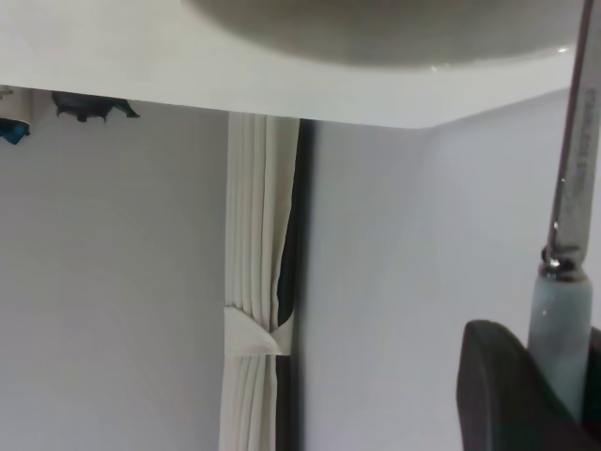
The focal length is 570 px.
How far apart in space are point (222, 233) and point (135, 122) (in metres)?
0.357

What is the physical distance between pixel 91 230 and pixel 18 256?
17.8cm

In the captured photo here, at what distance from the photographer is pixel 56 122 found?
1.418 meters

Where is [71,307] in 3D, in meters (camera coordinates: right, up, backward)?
(-0.591, -0.190, -1.458)

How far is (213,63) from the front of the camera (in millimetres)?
472

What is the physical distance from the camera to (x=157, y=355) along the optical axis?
1520mm

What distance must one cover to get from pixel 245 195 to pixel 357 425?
574 millimetres

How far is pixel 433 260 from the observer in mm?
691

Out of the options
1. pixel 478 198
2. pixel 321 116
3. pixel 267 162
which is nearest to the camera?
pixel 478 198

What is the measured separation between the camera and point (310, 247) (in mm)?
1225

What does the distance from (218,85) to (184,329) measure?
109.4cm

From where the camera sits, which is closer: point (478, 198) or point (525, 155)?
point (525, 155)

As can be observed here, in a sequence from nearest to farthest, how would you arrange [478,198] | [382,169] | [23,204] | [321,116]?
[478,198] → [321,116] → [382,169] → [23,204]

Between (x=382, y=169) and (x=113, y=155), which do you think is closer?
(x=382, y=169)

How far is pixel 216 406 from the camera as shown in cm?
157.1

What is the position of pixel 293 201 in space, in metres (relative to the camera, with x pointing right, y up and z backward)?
(-0.030, 0.068, -1.265)

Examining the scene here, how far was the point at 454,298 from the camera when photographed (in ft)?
2.103

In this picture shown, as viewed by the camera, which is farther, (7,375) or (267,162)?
(7,375)

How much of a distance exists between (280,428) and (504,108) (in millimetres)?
940

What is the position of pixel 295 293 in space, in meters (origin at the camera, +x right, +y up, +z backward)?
(-0.026, -0.139, -1.306)

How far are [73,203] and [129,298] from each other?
0.276 metres

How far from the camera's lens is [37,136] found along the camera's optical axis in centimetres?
140.9

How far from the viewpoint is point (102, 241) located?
1466 millimetres
